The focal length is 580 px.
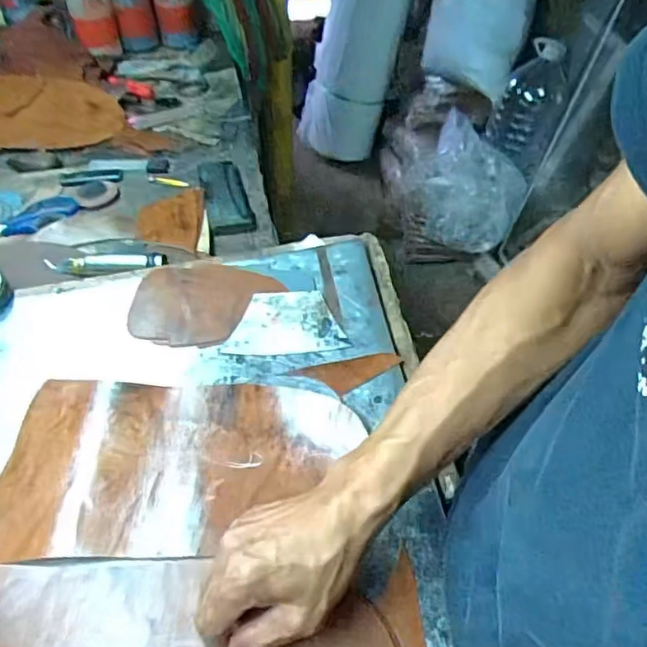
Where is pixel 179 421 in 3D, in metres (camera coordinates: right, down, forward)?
(-0.126, 0.086, 0.510)

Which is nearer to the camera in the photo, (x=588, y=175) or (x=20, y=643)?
(x=20, y=643)

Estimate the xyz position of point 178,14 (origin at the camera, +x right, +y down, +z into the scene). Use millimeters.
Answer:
(-266, -567, 1063)

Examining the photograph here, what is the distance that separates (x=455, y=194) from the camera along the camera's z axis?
68.60 inches

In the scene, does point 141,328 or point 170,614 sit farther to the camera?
point 141,328

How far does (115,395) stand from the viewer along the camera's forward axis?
0.52 meters

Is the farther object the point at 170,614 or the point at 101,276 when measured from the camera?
the point at 101,276

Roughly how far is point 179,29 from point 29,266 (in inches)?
25.25

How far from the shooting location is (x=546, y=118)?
168.6cm

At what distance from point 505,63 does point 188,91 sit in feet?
4.04

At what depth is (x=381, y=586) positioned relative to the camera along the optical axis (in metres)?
0.42

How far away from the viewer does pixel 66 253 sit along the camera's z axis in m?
0.69

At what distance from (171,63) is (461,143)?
98.8 cm

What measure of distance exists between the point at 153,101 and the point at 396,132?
4.639 ft

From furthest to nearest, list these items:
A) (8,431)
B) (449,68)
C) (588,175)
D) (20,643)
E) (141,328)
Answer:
1. (449,68)
2. (588,175)
3. (141,328)
4. (8,431)
5. (20,643)

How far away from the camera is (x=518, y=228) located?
1798 mm

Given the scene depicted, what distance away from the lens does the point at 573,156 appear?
167.9cm

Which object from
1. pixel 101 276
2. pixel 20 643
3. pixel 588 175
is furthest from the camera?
pixel 588 175

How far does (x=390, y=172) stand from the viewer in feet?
7.44

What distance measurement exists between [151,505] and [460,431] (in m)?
0.26

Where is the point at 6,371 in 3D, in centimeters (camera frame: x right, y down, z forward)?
(-30.3, 4.6, 55.5)

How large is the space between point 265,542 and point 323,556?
37 millimetres

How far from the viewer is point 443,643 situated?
0.39m
